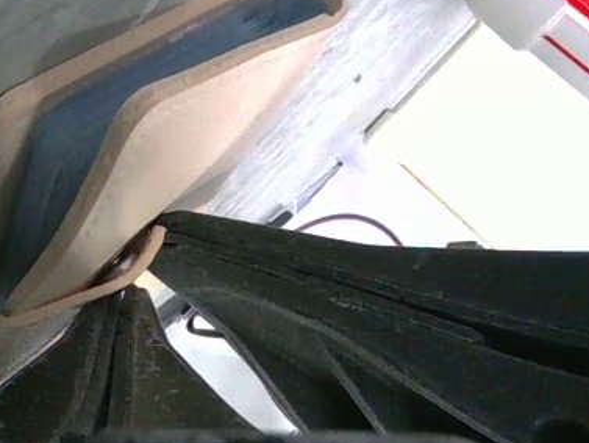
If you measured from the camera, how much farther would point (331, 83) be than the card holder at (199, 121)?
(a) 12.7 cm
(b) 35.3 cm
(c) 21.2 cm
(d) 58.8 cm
(c)
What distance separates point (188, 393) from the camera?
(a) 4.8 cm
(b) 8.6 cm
(b)
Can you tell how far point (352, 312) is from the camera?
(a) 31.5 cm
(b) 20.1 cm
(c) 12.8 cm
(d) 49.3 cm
(c)
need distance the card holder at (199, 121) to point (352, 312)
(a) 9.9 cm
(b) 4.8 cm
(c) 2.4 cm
(b)
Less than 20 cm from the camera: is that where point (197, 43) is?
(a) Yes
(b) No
(a)
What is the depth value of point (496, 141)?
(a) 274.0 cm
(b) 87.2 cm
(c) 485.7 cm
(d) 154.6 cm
(b)
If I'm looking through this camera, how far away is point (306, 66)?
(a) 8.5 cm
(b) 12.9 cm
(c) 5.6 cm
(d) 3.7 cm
(b)
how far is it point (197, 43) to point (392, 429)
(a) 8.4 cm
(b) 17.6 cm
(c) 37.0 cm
(a)
